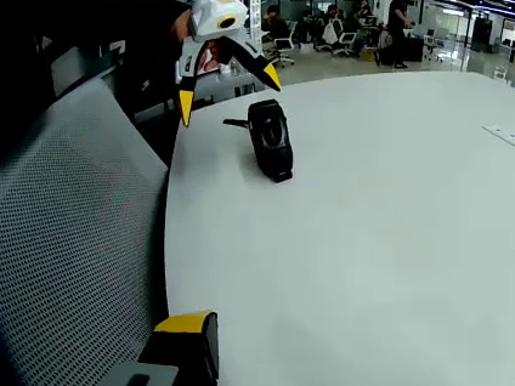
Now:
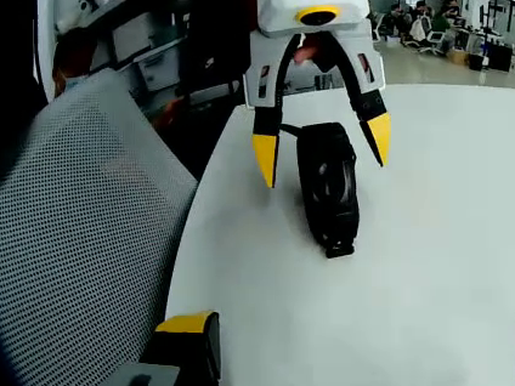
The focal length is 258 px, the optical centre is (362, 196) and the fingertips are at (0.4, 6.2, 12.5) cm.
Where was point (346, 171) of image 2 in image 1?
[282, 124]
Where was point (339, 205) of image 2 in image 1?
[279, 147]
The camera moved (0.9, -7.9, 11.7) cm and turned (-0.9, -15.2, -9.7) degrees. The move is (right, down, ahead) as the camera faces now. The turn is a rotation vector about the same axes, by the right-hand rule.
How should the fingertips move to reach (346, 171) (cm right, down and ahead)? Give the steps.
In image 1: (282, 124)
Lens distortion: too large to triangulate
Estimated depth ≈ 20.1 cm
Right of the camera = (x - centre x) * depth / focal length = (346 - 362) * 20.1 / 258 = -1.2 cm
Down from the camera = (y - centre y) * depth / focal length = (171 - 196) * 20.1 / 258 = -1.9 cm
Offset = (right, down, depth) - fingertips = (-1.2, -1.9, 20.1) - (0.4, 6.2, 12.5) = (-1.6, -8.1, 7.6) cm
Between the fingers? no
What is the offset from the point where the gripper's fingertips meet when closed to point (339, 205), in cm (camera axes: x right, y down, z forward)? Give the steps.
In image 1: (279, 147)
Lens distortion: too large to triangulate
Estimated depth ≈ 20.2 cm
Right of the camera = (x - centre x) * depth / focal length = (339 - 362) * 20.2 / 258 = -1.8 cm
Down from the camera = (y - centre y) * depth / focal length = (205 - 196) * 20.2 / 258 = 0.7 cm
Offset = (right, down, depth) - fingertips = (-1.8, 0.7, 20.2) - (0.4, 6.2, 12.5) = (-2.2, -5.5, 7.7) cm
Between the fingers? no
